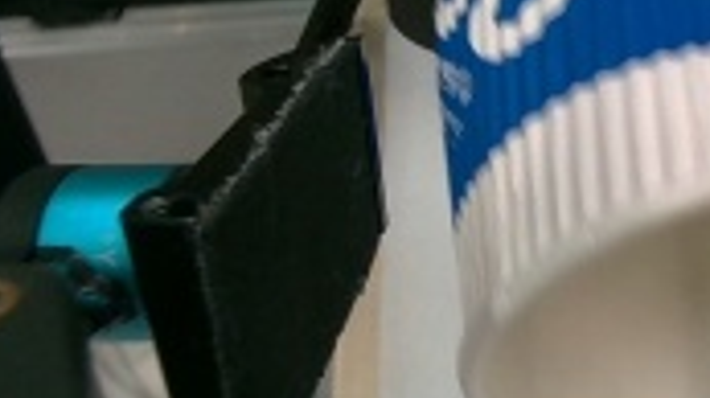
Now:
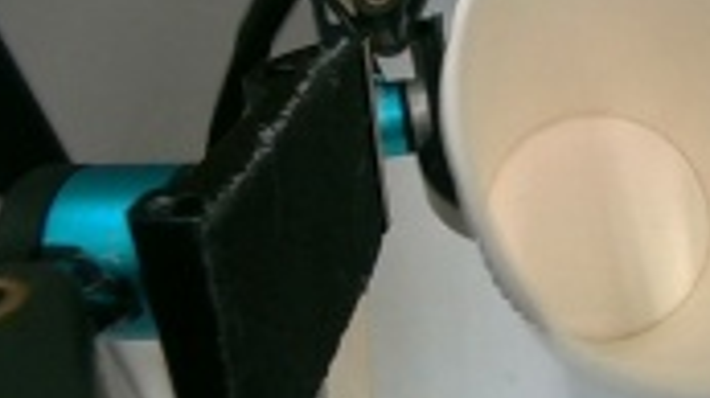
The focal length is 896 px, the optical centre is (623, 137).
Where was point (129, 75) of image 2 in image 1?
hidden
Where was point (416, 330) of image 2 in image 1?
out of view
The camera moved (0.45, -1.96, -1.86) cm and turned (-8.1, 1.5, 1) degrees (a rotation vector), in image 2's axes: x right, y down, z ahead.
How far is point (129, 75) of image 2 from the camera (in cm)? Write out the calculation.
Match in image 1: hidden, so can't triangulate
Depth by eye ≈ 125.4 cm
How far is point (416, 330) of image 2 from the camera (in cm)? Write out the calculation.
Match in image 1: out of view, so can't triangulate
Depth by eye ≈ 30.3 cm
